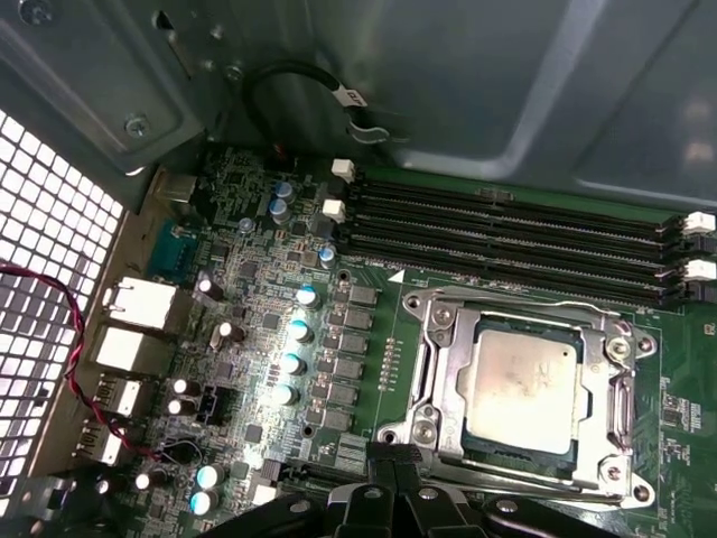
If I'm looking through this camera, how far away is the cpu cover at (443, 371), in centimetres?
About 17.5 cm.
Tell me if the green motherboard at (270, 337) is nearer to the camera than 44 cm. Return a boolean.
True
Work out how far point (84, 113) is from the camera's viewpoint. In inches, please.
Around 5.2 in.
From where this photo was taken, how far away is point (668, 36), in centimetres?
Looks like 12.1 cm.
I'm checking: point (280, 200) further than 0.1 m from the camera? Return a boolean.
True
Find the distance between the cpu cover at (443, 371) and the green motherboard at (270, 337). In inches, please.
2.9 in or so.
